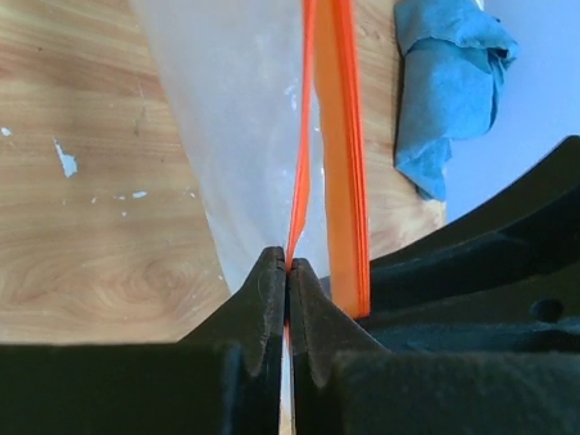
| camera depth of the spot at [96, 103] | 22.3 cm |
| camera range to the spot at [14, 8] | 19.0 cm |
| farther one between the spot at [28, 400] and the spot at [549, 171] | the spot at [549, 171] |
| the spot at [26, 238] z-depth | 19.7 cm |
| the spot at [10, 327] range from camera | 19.2 cm |
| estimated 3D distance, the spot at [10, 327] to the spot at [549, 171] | 21.1 cm |
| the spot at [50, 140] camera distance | 20.5 cm |
